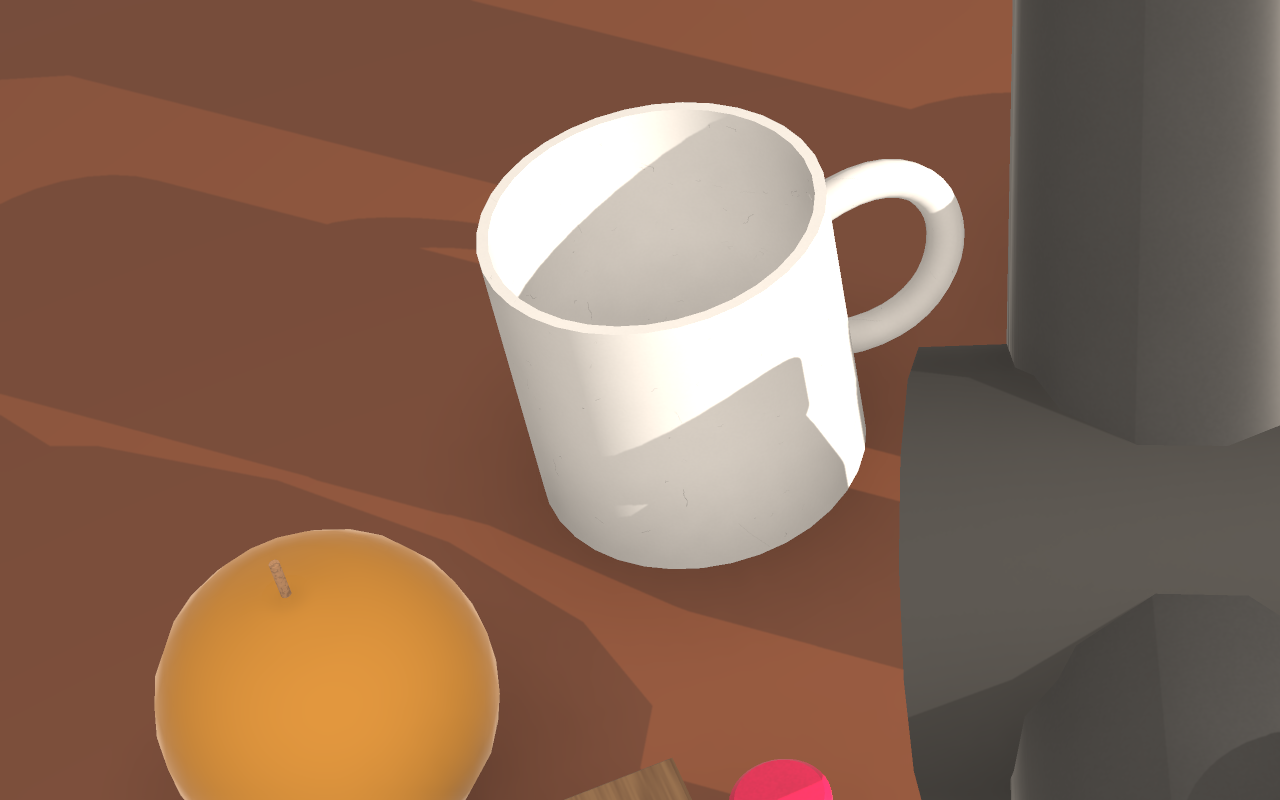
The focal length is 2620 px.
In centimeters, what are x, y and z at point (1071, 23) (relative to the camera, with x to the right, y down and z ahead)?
(7.5, -6.5, 45.5)

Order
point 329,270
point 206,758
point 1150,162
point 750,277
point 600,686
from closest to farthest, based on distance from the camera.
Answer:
point 1150,162 → point 206,758 → point 600,686 → point 750,277 → point 329,270

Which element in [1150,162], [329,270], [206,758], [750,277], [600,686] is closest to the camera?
[1150,162]

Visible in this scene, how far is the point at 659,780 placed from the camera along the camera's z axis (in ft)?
1.91

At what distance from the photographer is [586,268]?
2.334 feet

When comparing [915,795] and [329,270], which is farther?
[329,270]

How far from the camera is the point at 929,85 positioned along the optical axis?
31.84 inches

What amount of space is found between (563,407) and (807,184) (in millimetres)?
85

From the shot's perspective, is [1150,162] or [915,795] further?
[915,795]

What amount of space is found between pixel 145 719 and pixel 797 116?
27.8cm

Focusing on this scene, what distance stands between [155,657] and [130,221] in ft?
0.62

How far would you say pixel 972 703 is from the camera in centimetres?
45.7

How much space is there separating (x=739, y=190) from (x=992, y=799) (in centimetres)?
26.0

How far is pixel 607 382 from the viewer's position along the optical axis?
637mm

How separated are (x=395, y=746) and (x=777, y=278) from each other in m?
0.14

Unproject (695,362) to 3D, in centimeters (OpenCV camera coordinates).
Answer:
(1.3, -0.9, 63.1)

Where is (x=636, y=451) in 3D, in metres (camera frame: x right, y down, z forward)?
(-0.001, 0.013, 0.653)

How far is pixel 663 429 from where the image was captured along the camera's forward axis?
64.6cm

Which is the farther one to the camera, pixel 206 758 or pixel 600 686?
pixel 600 686

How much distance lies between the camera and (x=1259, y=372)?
1.475 feet

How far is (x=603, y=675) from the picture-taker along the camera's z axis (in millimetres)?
660

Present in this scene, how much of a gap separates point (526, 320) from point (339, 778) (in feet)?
0.41

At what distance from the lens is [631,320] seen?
2.398 feet
